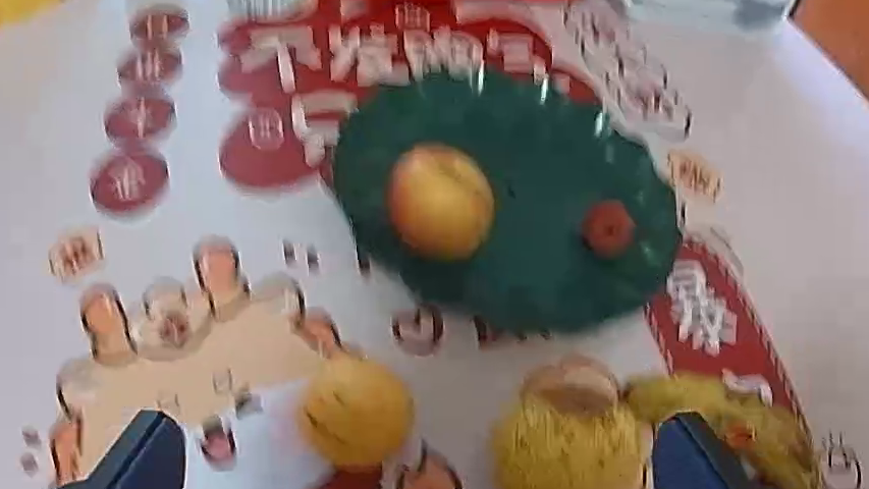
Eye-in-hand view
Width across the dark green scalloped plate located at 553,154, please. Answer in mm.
The span of the dark green scalloped plate located at 553,154 from edge to edge is 234 mm.
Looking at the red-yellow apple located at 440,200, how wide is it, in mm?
The width of the red-yellow apple located at 440,200 is 61 mm.
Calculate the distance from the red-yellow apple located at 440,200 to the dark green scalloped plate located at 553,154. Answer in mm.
Going straight from the red-yellow apple located at 440,200 to the dark green scalloped plate located at 553,154 covers 151 mm.
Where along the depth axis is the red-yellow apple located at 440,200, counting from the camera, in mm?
In camera coordinates, the red-yellow apple located at 440,200 has a depth of 341 mm.
